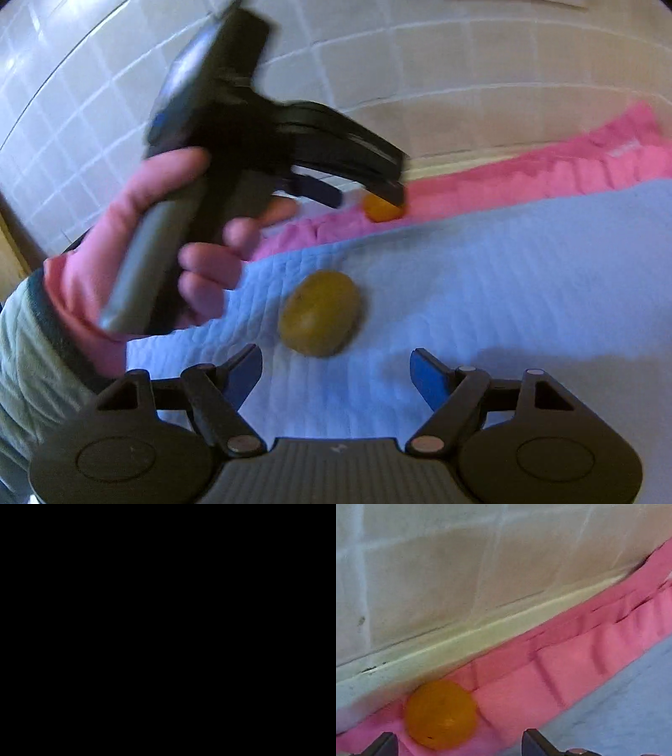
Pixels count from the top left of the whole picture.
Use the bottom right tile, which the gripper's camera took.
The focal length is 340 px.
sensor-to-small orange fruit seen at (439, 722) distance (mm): 186
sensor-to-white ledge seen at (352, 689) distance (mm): 189
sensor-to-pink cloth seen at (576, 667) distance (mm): 239
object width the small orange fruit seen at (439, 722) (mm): 45
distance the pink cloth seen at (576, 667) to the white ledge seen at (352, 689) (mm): 158
